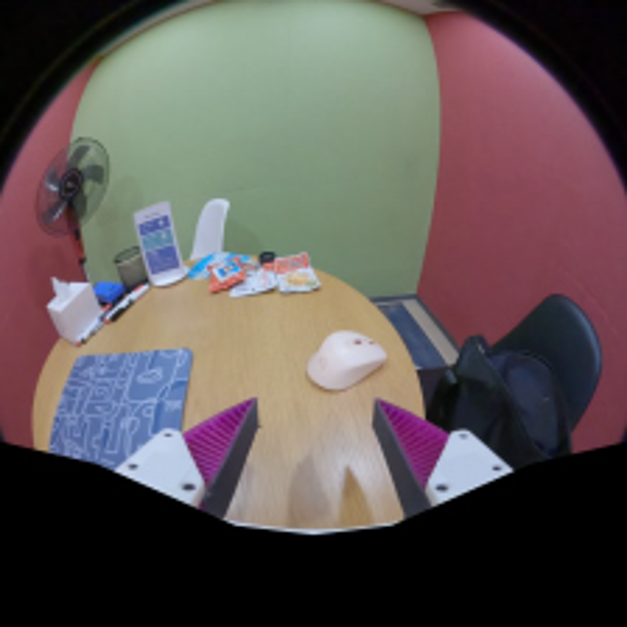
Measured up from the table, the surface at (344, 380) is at 1.6 centimetres.
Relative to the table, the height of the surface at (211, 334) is 0.0 centimetres.
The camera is 26.6 centimetres above the table.
